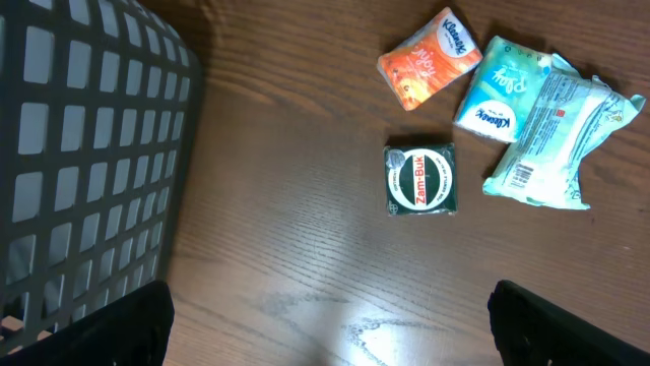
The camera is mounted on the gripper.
If the orange Kleenex pack located at <439, 55> shifted slightly right in the frame, would the horizontal distance between the orange Kleenex pack located at <439, 55> and the white-green wipes pack located at <581, 111> shrink?
yes
Which of the image's two halves, left or right, should you print if you want the orange Kleenex pack located at <439, 55> in the print?
right
